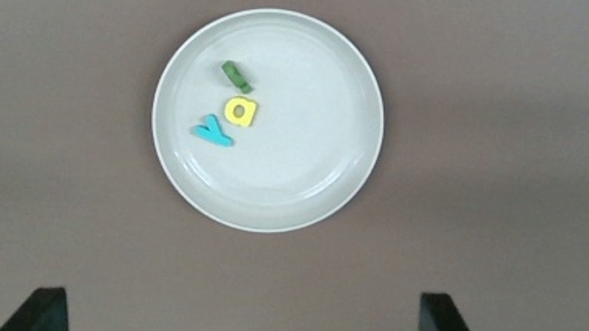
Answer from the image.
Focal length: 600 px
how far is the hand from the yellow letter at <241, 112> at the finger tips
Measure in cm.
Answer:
approximately 37 cm
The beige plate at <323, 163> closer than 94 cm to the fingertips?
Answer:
yes
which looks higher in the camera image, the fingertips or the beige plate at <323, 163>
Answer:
the beige plate at <323, 163>
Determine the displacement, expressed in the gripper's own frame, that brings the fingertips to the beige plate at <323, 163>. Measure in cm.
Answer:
5 cm to the right / 5 cm down / 37 cm forward
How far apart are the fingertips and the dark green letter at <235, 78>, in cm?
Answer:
approximately 36 cm
